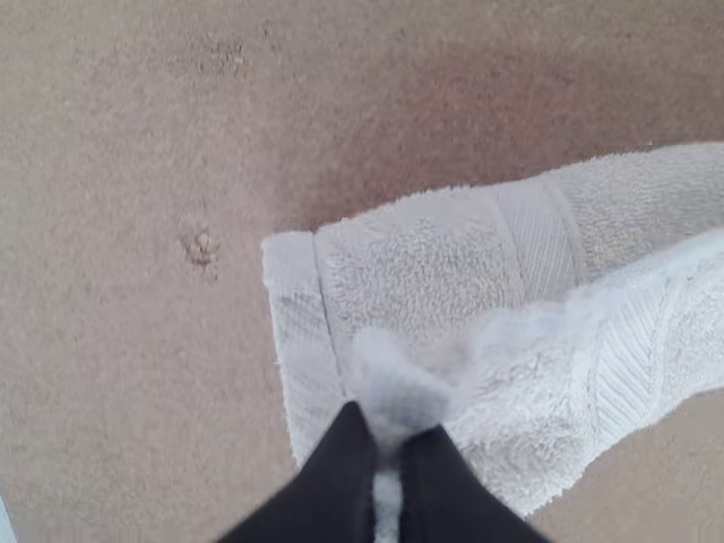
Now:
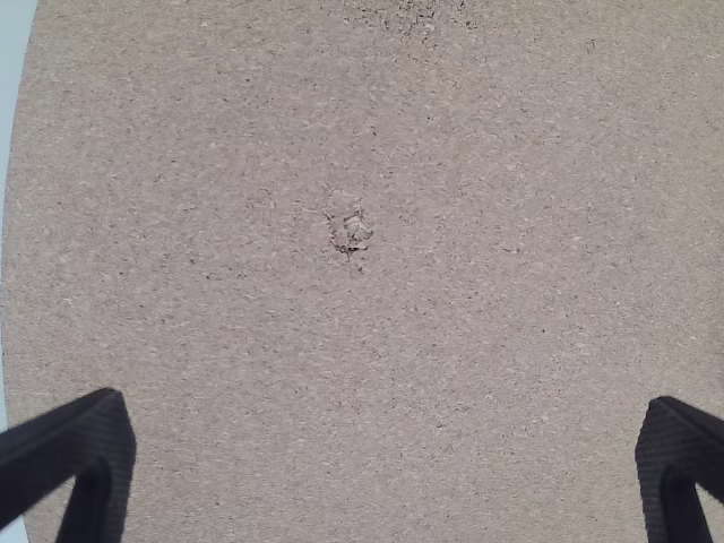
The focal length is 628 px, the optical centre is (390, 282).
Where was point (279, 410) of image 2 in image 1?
[176, 423]
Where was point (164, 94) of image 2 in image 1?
[47, 177]
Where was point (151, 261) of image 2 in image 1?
[59, 311]
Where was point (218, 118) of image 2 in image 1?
[86, 189]
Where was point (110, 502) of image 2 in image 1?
on the gripper
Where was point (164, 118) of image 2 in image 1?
[50, 196]
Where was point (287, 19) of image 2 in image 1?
[124, 95]
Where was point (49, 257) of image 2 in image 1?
out of view
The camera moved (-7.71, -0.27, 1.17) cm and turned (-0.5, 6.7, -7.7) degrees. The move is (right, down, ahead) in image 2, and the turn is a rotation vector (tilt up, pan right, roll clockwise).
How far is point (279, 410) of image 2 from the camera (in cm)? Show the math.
In image 1: (176, 423)
Lens distortion: too large to triangulate
Depth by eye ≈ 19.8 cm
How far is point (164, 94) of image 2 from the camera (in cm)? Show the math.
In image 1: (47, 177)
Lens distortion: too large to triangulate
Depth by eye ≈ 17.3 cm
